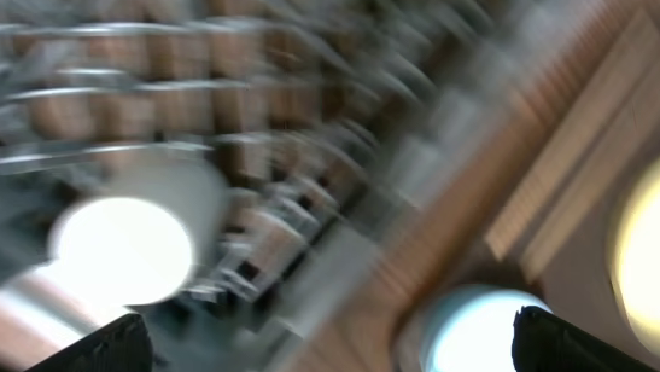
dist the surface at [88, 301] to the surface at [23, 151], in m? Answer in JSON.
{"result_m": 0.11}

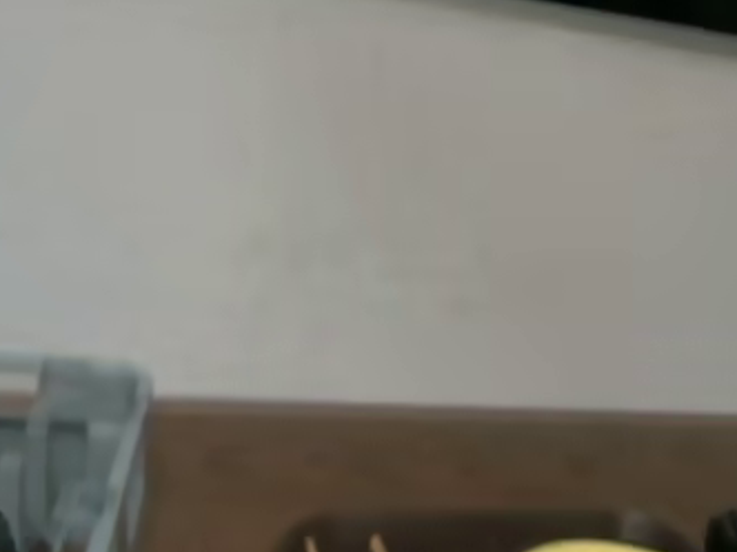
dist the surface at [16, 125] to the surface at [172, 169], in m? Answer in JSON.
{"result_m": 0.12}

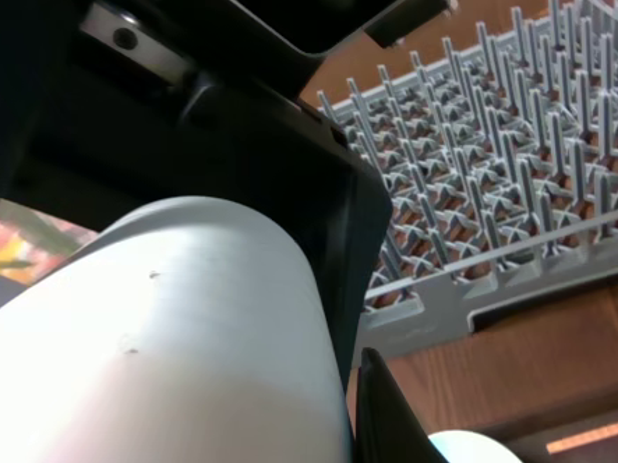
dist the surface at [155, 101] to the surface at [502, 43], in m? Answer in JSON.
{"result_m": 0.72}

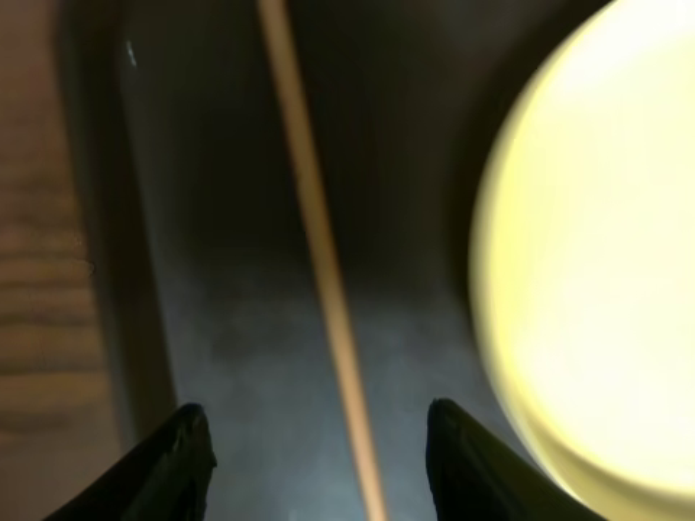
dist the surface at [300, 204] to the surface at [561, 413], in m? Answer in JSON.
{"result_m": 0.11}

